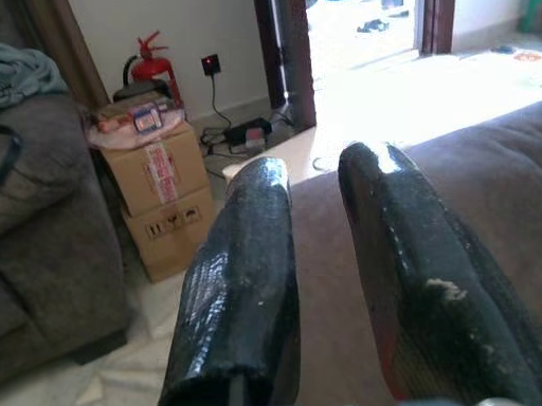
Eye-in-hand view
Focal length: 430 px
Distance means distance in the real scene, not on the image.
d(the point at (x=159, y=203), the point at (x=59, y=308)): 35.3 centimetres
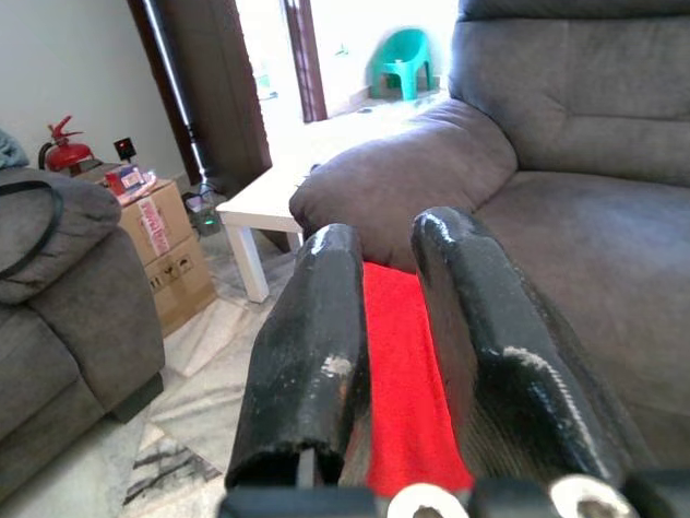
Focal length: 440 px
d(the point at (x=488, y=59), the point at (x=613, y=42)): 24.8 centimetres
